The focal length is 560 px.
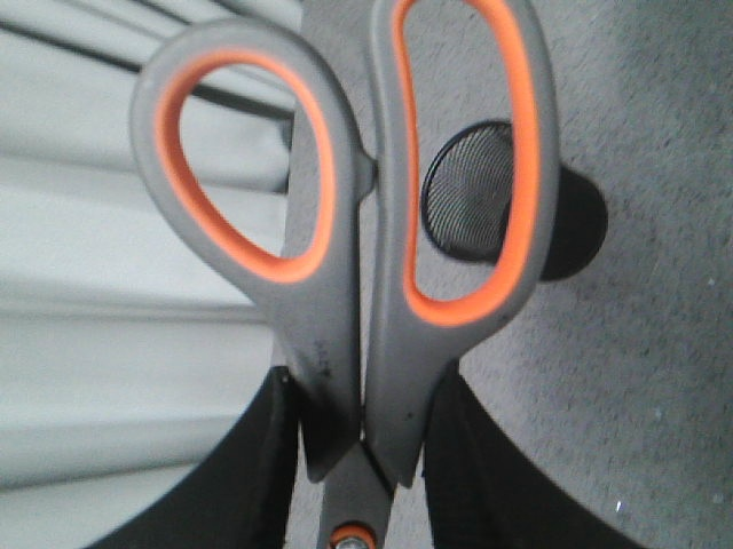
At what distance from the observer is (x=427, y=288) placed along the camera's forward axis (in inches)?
18.78

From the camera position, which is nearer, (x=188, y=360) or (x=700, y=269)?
(x=700, y=269)

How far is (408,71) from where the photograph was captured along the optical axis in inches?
3.88

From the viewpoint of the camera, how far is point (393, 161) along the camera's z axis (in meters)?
0.095

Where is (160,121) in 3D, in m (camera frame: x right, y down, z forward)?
(-0.034, -0.021, 0.092)

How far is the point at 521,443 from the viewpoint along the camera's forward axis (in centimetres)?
39.0

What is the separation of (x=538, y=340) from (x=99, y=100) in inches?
17.73

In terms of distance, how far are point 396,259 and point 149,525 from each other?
4.9cm

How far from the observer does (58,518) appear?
43.8 centimetres

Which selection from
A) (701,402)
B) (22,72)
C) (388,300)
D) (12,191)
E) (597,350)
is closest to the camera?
(388,300)

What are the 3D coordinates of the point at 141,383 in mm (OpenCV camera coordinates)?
(-200, 117, 503)

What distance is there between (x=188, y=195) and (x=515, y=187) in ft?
0.183

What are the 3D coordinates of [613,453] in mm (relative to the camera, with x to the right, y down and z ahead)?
(151, 124, 350)

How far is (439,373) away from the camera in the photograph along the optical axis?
92mm

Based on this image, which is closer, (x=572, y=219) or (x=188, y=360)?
(x=572, y=219)

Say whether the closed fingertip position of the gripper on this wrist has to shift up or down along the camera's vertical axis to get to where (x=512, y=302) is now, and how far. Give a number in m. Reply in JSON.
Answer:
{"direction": "up", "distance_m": 0.025}

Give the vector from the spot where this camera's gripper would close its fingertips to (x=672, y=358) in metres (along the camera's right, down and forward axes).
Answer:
(0.181, 0.030, 0.222)

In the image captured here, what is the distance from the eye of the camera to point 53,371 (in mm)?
455

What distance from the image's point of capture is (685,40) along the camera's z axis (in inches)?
14.71

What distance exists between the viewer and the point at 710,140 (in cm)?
34.9

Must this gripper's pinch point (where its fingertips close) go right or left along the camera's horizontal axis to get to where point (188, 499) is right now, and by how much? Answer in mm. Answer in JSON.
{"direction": "left", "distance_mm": 21}

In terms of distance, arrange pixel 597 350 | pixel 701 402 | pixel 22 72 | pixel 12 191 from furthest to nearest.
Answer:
pixel 22 72 → pixel 12 191 → pixel 597 350 → pixel 701 402

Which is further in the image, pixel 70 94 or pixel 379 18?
pixel 70 94

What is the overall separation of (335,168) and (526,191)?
3.3 cm

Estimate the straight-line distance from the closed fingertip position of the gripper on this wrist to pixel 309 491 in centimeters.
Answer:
47.4

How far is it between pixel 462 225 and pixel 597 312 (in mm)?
107

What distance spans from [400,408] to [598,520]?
3.4cm
